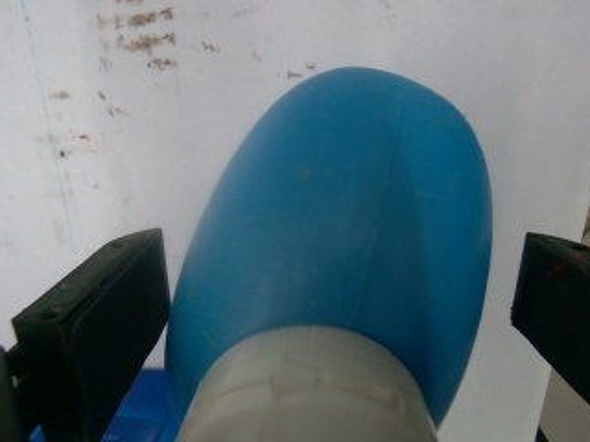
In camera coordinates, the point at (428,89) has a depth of 0.20 m.
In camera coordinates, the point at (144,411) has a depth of 0.23 m.
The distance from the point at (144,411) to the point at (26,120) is 0.18 m.
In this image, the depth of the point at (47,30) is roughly 0.22 m.
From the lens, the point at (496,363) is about 0.25 m away.
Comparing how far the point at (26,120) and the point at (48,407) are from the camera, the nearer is the point at (48,407).
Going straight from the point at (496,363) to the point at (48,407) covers 0.25 m.
